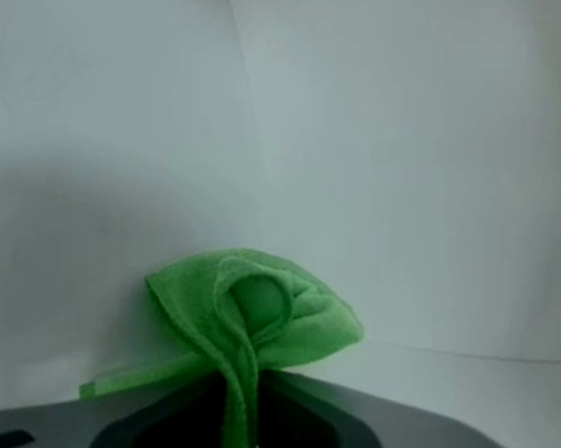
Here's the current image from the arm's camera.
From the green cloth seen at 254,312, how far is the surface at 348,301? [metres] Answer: 0.089 m
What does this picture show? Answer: A bunched-up green cloth is held at the tips of a dark gripper in front of a plain, pale background.
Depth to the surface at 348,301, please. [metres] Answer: 0.161 m
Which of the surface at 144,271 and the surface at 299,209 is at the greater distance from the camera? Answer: the surface at 299,209
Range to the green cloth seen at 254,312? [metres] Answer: 0.101 m
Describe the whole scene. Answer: A gripper with dark fingers reaches in from the bottom edge, pinching a folded green cloth that fans out above it. Behind it are plain whitish surfaces with faint seams or edges, and a soft shadow falls on the left. Nothing else stands out in the view.
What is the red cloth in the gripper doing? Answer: The cloth is green, not red; it's being held bunched up.
